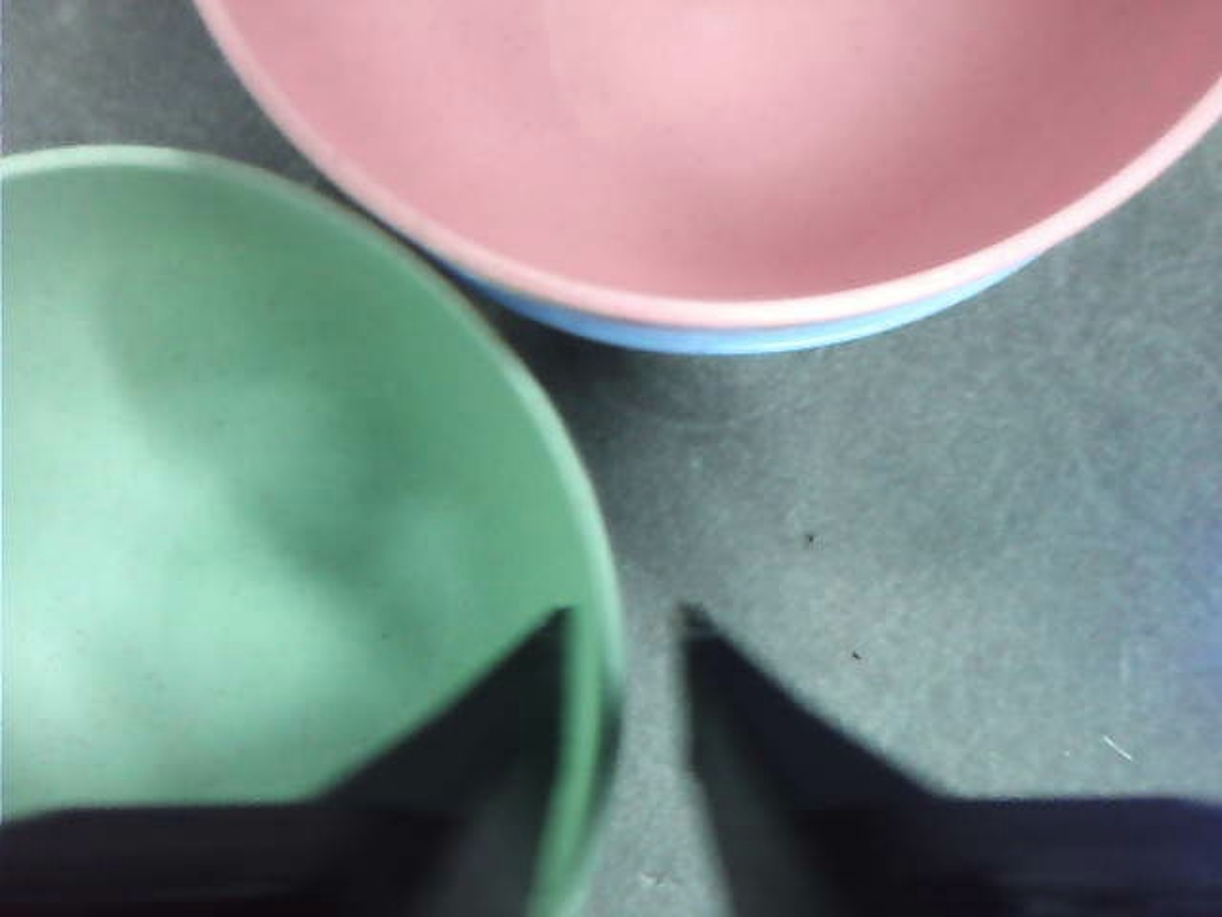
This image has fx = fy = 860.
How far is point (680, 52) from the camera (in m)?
0.19
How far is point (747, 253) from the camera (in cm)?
16.3
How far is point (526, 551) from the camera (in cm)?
16.0
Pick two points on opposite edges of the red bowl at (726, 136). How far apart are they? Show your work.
Actual size ≈ 9.9 cm
Edge pixels: (329, 176), (1158, 176)
Size in the image = 1158 - 329 = 829 px
